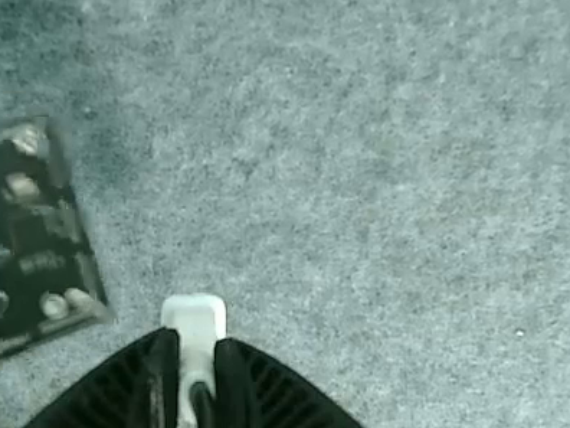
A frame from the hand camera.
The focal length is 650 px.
> Tell me how far into the scene the spot at pixel (468, 329) sits, measured from the camera. Report lengths in millimetres.
218
> Distance of the spot at pixel (362, 5) from the lens? Report lengths in millimetres.
190
> How much distance separates the camera from the spot at pixel (102, 250)? Report lengths in millimetres.
202
> How far does the camera sit from the spot at pixel (477, 54)? Report lengths in millimetres.
196
> Could you estimate how far the spot at pixel (372, 156) is from the camera? Report lengths in millimetres.
201
